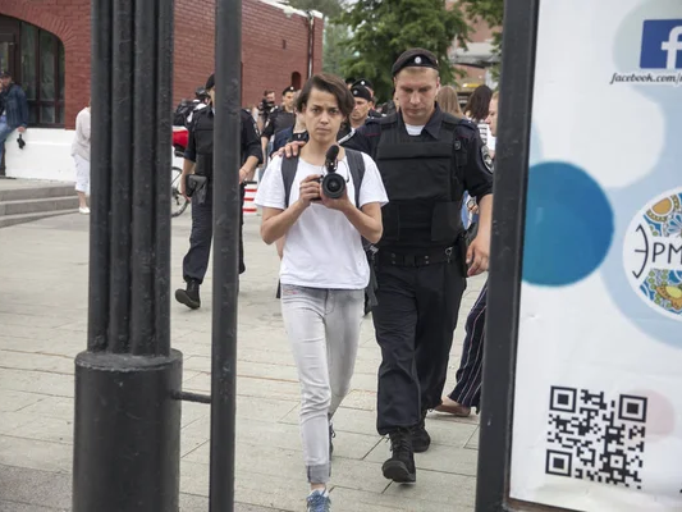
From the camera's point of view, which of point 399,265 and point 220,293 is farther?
point 399,265

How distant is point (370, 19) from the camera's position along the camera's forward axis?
41.9 m

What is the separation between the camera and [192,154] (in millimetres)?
8552

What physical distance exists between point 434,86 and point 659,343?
2422 mm

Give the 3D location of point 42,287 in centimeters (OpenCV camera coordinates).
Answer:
(-276, 29, 943)

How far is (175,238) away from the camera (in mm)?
13644

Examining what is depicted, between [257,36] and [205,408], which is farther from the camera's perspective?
[257,36]

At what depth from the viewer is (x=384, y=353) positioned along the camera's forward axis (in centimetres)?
466

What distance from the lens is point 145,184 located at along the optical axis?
323 centimetres

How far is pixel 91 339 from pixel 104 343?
5 centimetres

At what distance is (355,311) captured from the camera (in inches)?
167

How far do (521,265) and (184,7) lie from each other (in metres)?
19.2

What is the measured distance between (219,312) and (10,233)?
36.1 ft

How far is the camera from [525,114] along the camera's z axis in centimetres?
258

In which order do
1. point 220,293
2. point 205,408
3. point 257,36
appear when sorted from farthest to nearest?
point 257,36
point 205,408
point 220,293

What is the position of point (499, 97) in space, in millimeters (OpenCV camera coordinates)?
(402, -400, 2581)

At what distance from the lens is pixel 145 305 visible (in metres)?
3.28

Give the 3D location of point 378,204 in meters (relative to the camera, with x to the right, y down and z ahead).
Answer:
(0.16, -0.22, 4.27)

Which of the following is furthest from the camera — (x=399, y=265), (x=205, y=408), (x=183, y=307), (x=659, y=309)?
(x=183, y=307)

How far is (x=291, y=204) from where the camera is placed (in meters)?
4.14

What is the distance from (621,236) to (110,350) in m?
1.68

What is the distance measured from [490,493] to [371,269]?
6.47 ft

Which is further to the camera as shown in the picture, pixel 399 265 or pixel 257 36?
pixel 257 36
